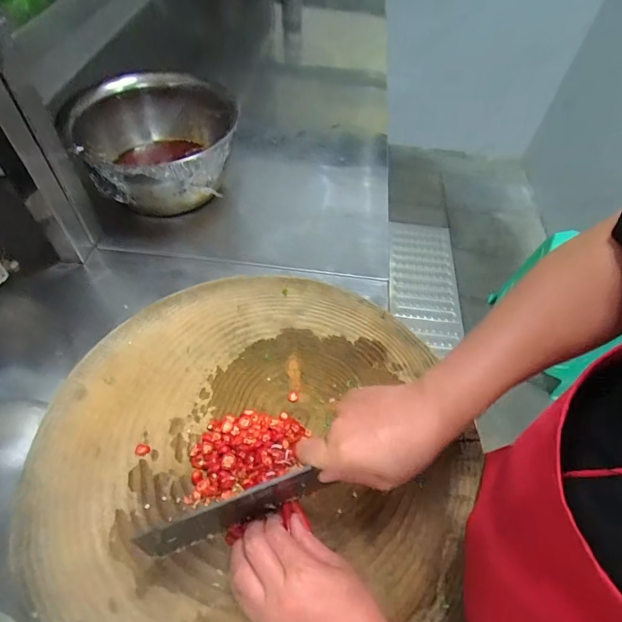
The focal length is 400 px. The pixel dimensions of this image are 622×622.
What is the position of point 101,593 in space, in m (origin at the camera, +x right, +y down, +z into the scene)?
(-0.178, 0.240, 0.343)

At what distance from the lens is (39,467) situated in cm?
39.4

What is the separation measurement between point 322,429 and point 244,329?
6.26 inches

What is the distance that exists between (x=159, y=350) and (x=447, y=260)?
1.576m

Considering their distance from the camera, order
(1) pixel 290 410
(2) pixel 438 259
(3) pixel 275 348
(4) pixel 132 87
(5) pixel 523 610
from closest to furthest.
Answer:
1. (5) pixel 523 610
2. (1) pixel 290 410
3. (3) pixel 275 348
4. (4) pixel 132 87
5. (2) pixel 438 259

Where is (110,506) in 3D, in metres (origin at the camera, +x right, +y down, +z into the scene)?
(-0.191, 0.186, 0.386)

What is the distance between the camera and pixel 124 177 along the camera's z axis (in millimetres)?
640

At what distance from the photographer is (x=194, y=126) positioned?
32.77 inches

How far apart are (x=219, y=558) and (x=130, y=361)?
237 millimetres

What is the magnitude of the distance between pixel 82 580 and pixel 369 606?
0.802 feet

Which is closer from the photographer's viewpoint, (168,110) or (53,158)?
(53,158)

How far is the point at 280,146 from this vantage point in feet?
2.990

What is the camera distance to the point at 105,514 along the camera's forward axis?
15.02 inches

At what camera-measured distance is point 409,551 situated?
0.378 metres

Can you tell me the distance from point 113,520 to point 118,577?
0.159 ft

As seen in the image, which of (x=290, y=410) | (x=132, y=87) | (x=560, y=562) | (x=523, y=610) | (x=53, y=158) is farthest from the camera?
(x=132, y=87)

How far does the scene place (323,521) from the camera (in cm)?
39.2

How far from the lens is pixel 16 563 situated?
347 mm

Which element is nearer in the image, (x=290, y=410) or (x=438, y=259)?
(x=290, y=410)

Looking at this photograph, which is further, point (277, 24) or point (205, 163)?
point (277, 24)

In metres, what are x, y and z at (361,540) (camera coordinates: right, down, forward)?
(0.048, 0.218, 0.384)

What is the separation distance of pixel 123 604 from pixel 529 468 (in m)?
0.341

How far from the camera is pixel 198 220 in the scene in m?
0.784
